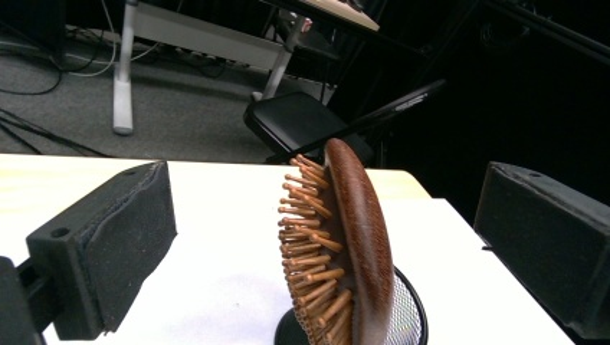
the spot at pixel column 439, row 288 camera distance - 42.1 cm
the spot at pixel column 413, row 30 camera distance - 128.2 cm
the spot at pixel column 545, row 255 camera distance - 7.4 cm
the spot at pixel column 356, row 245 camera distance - 10.1 cm
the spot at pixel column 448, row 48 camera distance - 121.2 cm
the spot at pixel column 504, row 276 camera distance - 51.3 cm
